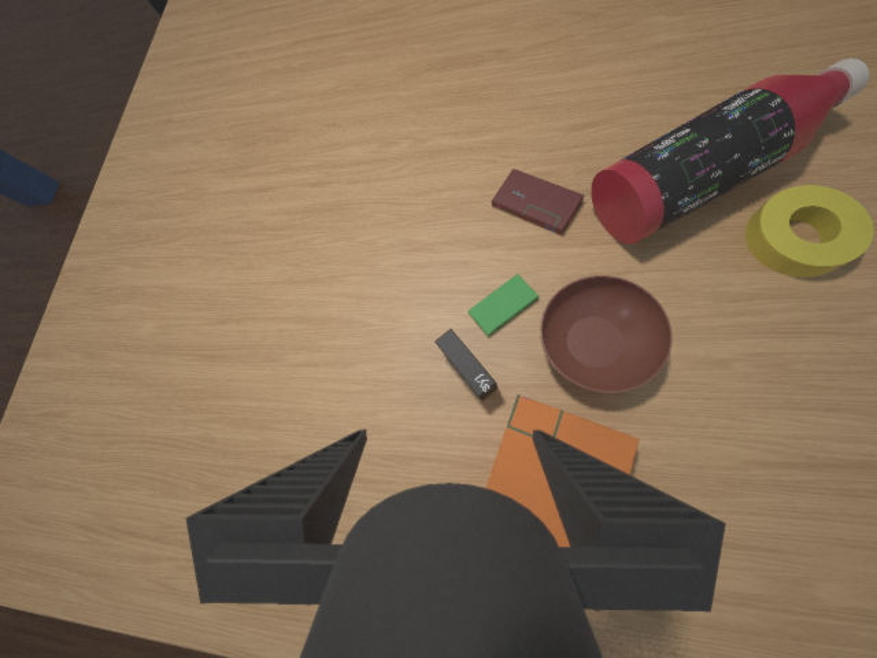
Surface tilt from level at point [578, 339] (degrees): 0
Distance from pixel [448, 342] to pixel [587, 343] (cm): 11.4
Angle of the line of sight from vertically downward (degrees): 20
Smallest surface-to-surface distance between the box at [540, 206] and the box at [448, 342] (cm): 13.1
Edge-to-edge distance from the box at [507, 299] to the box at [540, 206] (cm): 5.3
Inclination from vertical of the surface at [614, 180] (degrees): 1
